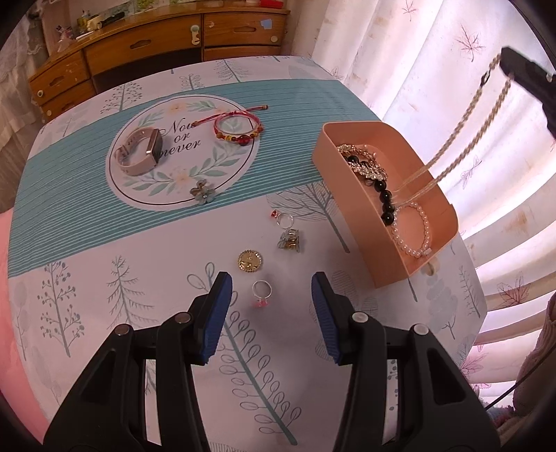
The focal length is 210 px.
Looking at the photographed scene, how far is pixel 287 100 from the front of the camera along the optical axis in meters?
0.303

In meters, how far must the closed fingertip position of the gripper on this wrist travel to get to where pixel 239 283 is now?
0.056

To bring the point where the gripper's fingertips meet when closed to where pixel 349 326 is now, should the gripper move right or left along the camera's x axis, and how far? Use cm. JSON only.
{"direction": "right", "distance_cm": 3.1}

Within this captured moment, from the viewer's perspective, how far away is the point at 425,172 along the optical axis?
0.218 m

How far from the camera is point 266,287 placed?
6.96 inches

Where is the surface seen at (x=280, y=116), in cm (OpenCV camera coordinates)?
(1.1, -14.5, 28.0)

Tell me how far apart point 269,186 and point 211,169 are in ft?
0.218

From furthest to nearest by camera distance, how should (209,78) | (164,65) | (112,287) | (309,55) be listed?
(164,65), (309,55), (209,78), (112,287)

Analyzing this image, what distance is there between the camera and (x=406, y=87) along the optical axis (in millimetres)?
312

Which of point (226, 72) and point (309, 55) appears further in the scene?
point (309, 55)

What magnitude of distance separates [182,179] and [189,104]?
144 millimetres

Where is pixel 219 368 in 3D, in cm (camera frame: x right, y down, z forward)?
(-4.3, 12.3, 13.9)

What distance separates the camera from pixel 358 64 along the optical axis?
420 mm

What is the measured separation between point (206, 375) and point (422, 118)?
0.517m

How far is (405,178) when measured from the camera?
0.835 feet

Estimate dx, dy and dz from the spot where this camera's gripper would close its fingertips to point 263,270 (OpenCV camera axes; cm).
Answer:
(-0.8, 1.1, 5.2)

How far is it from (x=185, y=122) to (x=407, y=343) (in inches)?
12.23

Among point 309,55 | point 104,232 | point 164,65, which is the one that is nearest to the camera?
point 104,232

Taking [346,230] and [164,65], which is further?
[164,65]

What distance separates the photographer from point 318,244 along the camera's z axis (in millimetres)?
202

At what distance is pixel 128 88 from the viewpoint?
28.5cm

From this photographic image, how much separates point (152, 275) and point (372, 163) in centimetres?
28.3

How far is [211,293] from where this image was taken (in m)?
0.098

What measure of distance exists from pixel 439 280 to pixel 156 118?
1.449ft

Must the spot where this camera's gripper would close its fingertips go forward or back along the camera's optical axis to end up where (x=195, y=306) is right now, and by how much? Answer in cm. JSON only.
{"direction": "back", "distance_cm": 4.2}

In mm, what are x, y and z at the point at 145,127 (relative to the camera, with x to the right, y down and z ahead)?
(-178, -127, 241)

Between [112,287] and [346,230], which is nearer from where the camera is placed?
[112,287]
